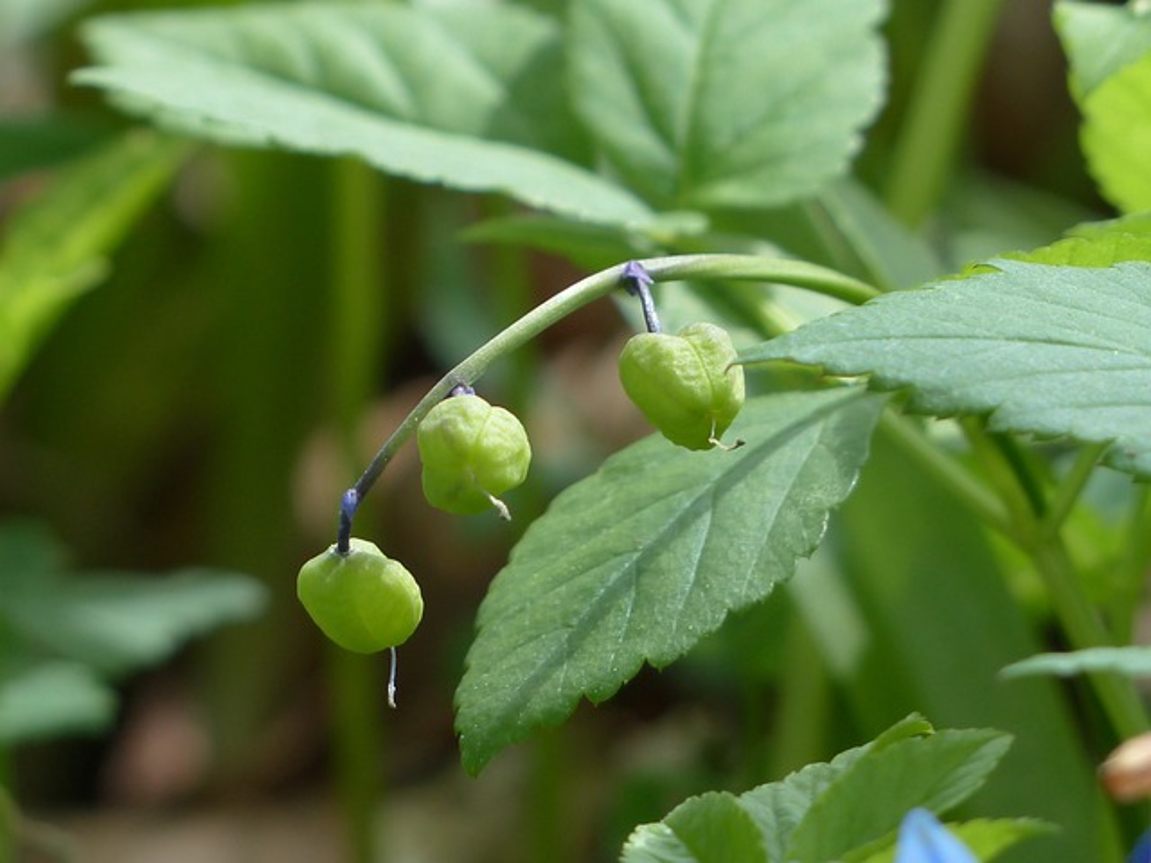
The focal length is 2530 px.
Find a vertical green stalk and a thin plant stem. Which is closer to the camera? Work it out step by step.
Vertical green stalk: at (1058, 574), depth ≈ 17.4 cm
Thin plant stem: at (585, 299), depth ≈ 15.3 cm
Comparison: 15.3 < 17.4
Closer: thin plant stem
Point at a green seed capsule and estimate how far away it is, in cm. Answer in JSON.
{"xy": [684, 383], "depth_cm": 14.9}
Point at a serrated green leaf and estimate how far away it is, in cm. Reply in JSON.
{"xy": [655, 561], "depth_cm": 16.0}
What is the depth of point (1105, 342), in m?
0.14
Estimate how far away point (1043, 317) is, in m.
0.14
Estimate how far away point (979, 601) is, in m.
0.23
